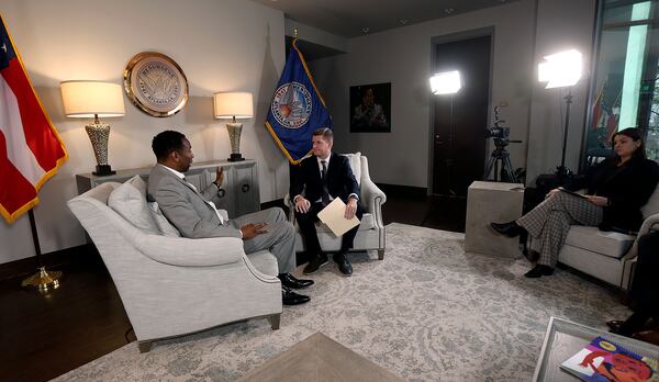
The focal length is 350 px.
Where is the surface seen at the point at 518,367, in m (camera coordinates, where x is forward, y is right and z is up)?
(1.58, 0.86, -0.80)

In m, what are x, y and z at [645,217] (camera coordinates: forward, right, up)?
(2.26, 2.06, -0.18)

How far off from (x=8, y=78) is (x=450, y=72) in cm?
403

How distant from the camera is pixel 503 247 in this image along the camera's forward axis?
9.32 feet

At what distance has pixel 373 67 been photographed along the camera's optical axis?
5.73 m

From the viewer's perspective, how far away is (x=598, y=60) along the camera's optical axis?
388 cm

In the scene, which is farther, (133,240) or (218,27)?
(218,27)

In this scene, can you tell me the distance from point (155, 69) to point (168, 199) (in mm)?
2279

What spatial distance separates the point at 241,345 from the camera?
177 centimetres

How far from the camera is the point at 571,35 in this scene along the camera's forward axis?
3.94 m

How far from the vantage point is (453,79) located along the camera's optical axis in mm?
4043

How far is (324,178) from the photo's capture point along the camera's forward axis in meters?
2.82

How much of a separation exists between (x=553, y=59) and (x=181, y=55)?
368cm

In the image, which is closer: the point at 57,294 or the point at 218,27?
the point at 57,294

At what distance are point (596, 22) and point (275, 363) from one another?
15.6 feet

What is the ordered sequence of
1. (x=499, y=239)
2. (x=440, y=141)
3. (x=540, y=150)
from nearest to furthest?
(x=499, y=239)
(x=540, y=150)
(x=440, y=141)

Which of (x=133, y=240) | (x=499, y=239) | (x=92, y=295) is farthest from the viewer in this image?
(x=499, y=239)

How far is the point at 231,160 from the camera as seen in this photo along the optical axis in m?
3.93

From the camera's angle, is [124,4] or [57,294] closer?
[57,294]

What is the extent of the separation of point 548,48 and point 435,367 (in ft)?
13.6

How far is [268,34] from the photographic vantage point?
4.42 meters

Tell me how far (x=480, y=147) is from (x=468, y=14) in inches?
71.5

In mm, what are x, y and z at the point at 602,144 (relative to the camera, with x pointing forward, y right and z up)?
(3953, 3121, 534)
